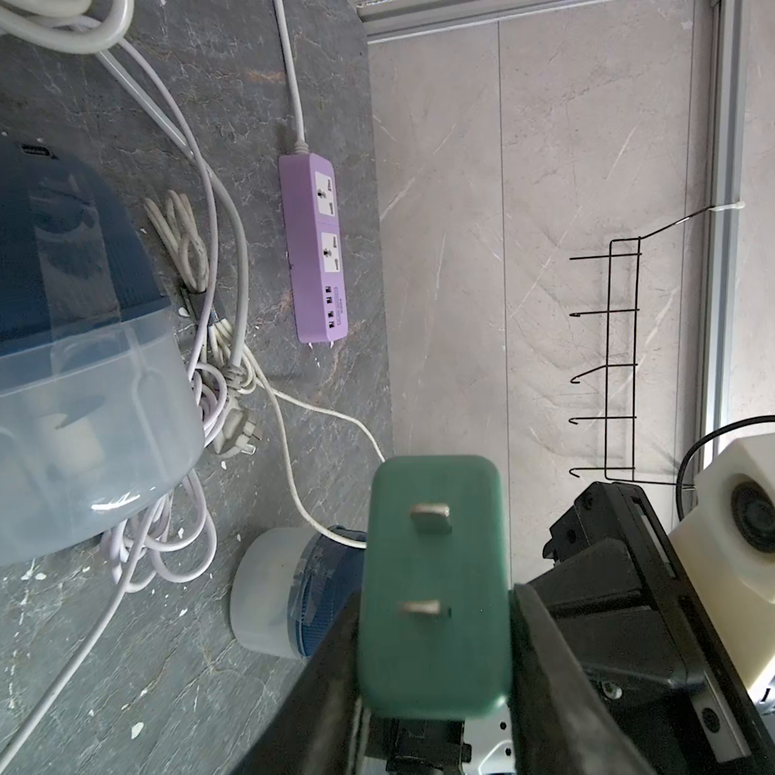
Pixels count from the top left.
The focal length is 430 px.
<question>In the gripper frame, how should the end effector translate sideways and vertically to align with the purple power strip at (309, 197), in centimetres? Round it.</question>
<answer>11 cm left, 4 cm up.</answer>
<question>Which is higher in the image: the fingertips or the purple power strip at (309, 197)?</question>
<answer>The purple power strip at (309, 197).</answer>
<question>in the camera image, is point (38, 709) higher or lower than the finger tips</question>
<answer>Lower.</answer>
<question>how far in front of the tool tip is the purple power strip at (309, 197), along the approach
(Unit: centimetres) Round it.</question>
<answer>~34 cm.</answer>
